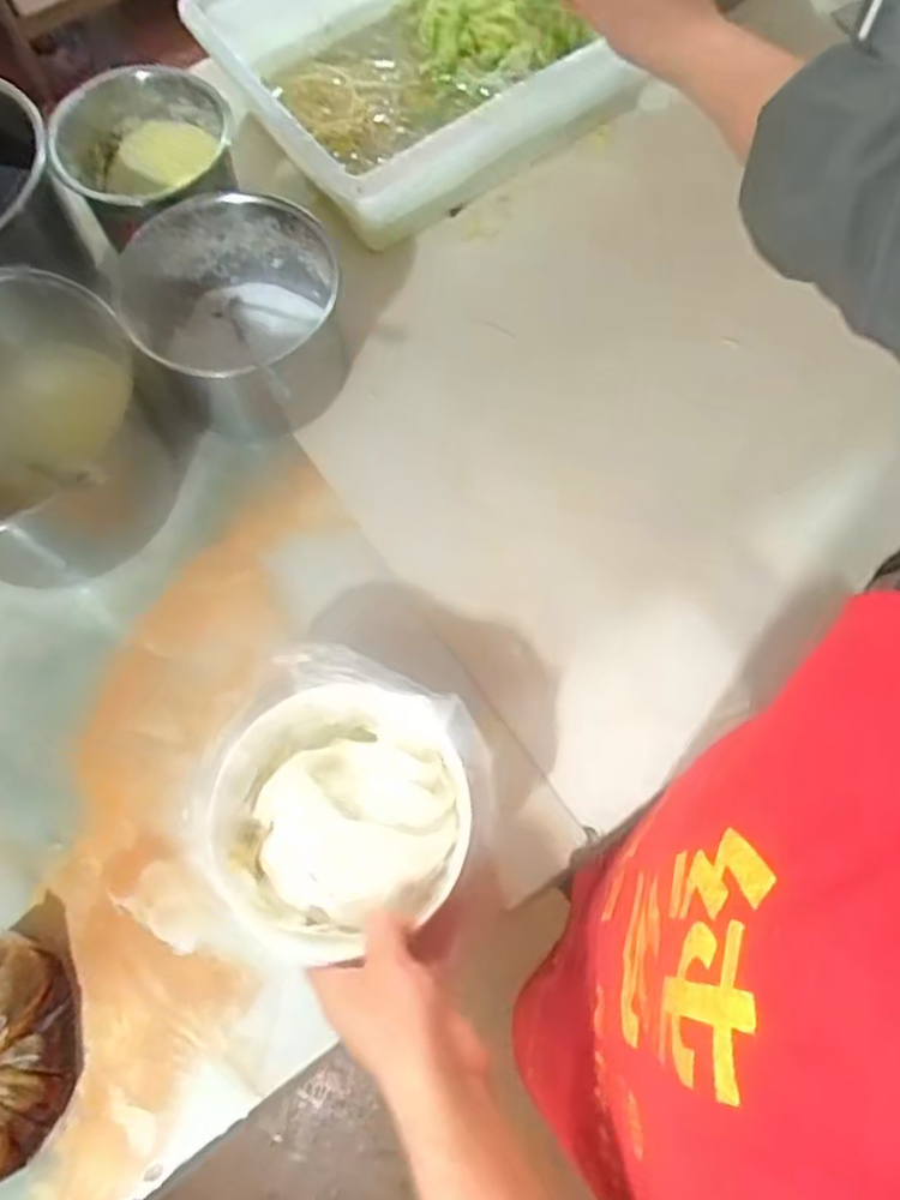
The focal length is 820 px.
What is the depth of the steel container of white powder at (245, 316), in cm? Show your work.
Edges: (234, 192), (234, 438)
Actual size ≈ 19.0 cm
Apparent size = 438 - 192 = 246 px
Depth = focal length × actual size / apparent size = 820 × 19.0 / 246 = 63.3 cm
